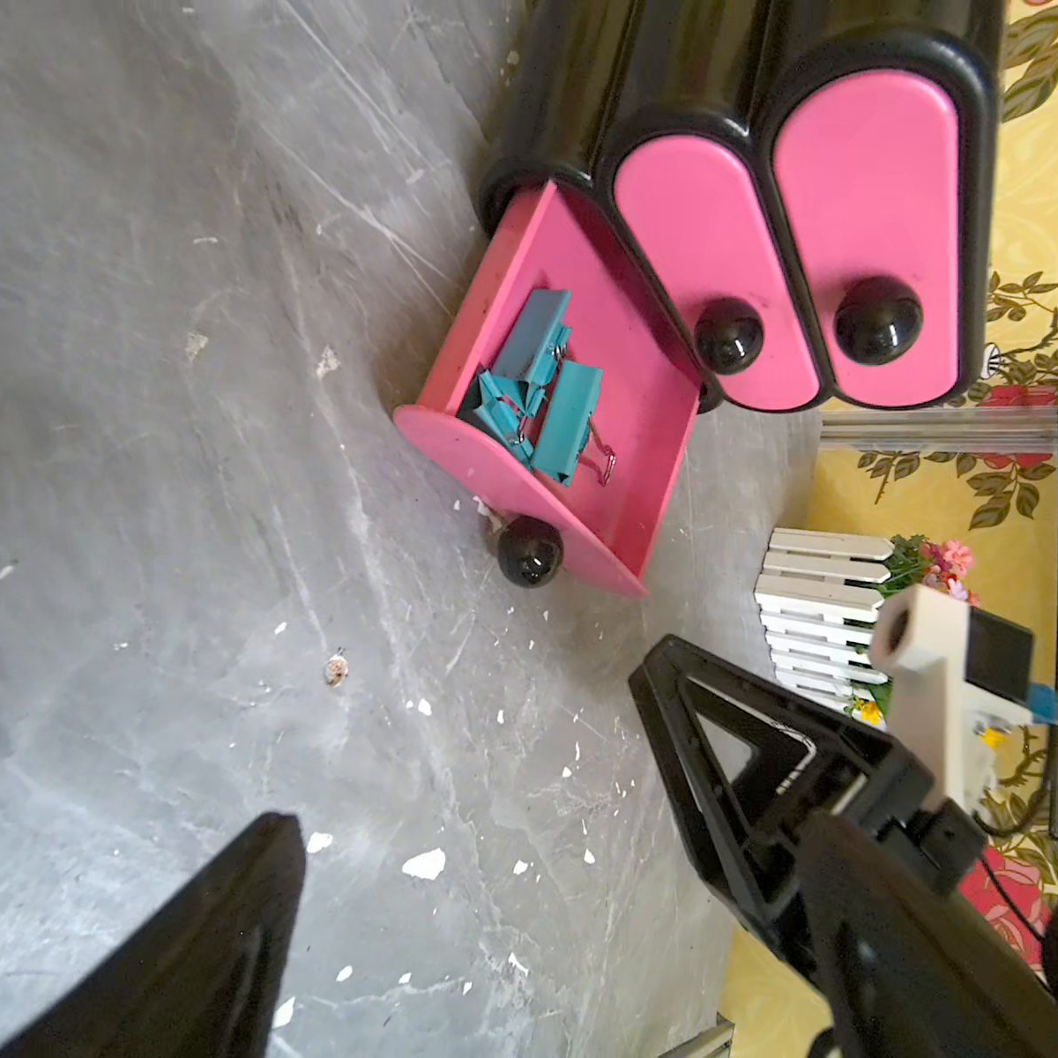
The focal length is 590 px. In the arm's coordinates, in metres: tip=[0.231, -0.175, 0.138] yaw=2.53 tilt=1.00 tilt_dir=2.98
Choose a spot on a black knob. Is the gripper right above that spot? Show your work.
Black knob: pixel (876, 324)
Spot straight below the gripper: (171, 670)
Gap right in the picture ≈ 0.169 m
Gap up in the picture ≈ 0.100 m
Picture right, in the arm's axes = (cos(yaw), sin(yaw)) = (cos(2.53), sin(2.53)) = (-0.819, 0.574)
Picture up, in the arm's axes = (-sin(yaw), cos(yaw)) = (-0.574, -0.819)
Move = gap right × picture right + gap up × picture up = 0.169 × (-0.819, 0.574) + 0.100 × (-0.574, -0.819) = (-0.196, 0.015) m
Target = tip + move = (0.231, -0.175) + (-0.196, 0.015) = (0.035, -0.160) m
Distance to move = √((-0.196)² + 0.015²) = 0.197 m
Lined up (within 0.02 m)? 0.197 ≥ 0.02, so no
